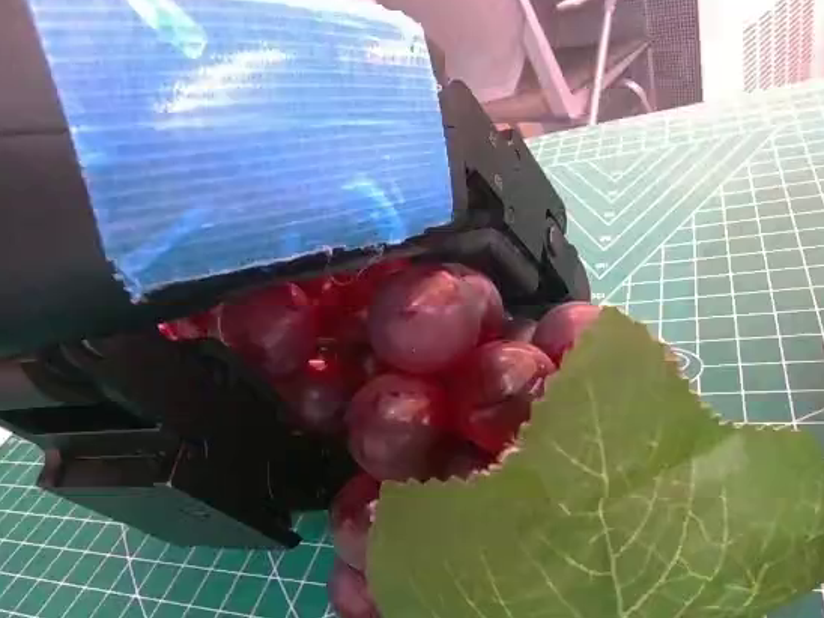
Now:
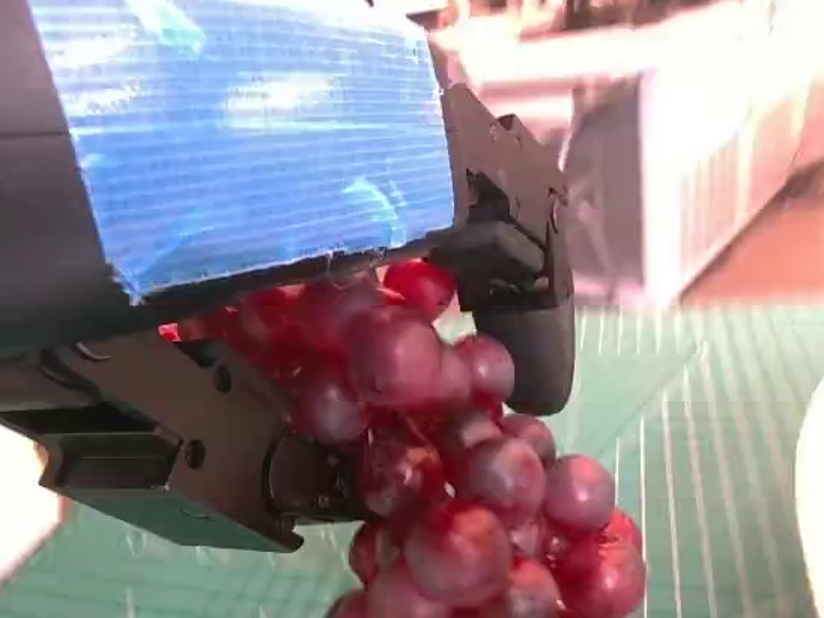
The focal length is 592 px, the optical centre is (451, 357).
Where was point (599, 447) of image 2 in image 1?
[640, 246]
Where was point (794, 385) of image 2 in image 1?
out of view
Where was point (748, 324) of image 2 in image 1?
out of view
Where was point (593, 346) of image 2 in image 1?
[633, 157]
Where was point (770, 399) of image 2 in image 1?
out of view
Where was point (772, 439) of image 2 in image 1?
out of view
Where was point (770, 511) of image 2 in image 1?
out of view
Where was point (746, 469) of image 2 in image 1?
out of view
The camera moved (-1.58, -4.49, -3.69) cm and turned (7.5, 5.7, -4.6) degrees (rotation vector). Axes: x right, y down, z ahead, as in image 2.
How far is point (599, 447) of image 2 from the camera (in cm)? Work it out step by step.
Match in image 1: (640, 246)
Lens distortion: small
Without the rotation = (640, 246) rotated by (-7.5, -5.7, 4.6) degrees = (580, 339)
Parallax in y = 339 - 447 = -108 px
Pixels from centre = 339 - 357 = -18 px
Depth = (focal length * move down - pixels from centre * move ahead) / parallax = (592 * (-4.49) - (-18) * (-3.69)) / (-108) = (-2658.08 - 66.42) / (-108) = -2724.5 / (-108) = 25.2 cm
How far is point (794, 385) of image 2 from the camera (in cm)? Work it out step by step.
Match in image 1: out of view, so can't triangulate
Depth by eye: about 26.6 cm
